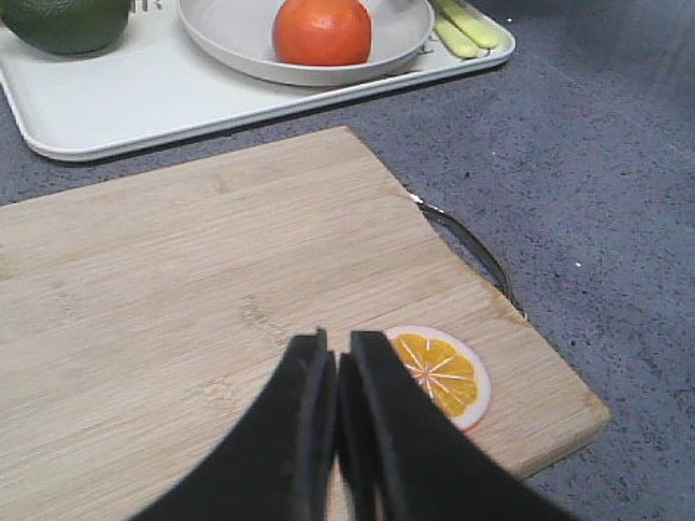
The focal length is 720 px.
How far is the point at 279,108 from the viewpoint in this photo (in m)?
0.471

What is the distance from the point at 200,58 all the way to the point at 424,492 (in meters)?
0.498

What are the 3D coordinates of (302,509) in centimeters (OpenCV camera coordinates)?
(-0.4, 2.4, 7.2)

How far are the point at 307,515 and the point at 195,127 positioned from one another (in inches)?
15.63

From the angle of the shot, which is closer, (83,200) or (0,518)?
(0,518)

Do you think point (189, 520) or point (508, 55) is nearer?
point (189, 520)

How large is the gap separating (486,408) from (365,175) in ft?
0.542

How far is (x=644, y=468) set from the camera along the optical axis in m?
0.323

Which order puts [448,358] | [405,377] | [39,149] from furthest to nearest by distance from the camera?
[39,149], [448,358], [405,377]

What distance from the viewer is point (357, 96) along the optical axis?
50.6cm

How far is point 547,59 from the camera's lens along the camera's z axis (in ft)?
1.917

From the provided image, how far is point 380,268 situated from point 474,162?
140mm

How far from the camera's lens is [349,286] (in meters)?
0.360

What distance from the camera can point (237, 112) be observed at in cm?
48.1

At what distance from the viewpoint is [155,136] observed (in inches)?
17.09

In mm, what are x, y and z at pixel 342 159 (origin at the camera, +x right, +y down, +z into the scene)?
(-3, -61, 434)

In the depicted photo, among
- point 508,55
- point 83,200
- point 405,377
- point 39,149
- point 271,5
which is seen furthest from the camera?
point 271,5

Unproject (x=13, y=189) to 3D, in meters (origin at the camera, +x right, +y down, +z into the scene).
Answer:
(-0.190, -0.041, 0.409)

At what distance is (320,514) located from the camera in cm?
9.7

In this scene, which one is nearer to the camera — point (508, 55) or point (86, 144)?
point (86, 144)

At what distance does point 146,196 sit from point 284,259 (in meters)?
0.088

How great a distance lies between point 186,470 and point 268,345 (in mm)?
68

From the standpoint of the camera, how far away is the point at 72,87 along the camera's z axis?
0.481 metres
